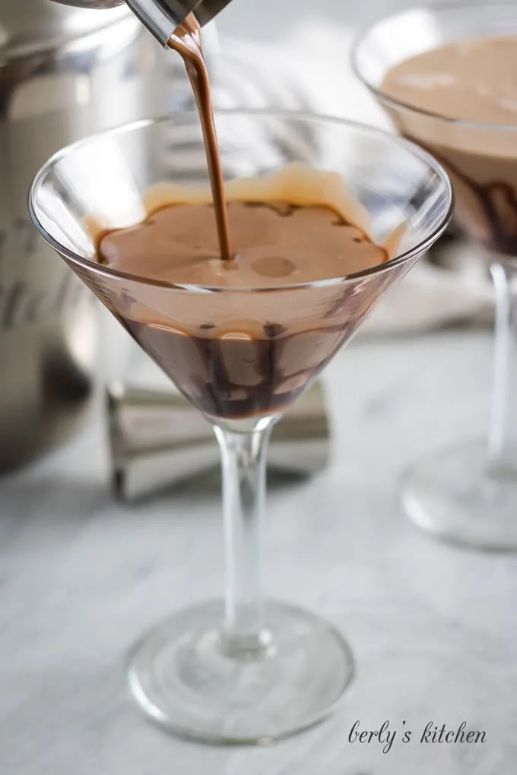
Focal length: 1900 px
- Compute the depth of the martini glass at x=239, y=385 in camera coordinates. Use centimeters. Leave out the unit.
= 49.4
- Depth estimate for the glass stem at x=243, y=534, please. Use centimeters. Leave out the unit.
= 53.9
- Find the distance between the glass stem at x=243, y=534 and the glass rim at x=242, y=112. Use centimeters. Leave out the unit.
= 11.9
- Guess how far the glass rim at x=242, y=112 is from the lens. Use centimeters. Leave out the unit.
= 53.6
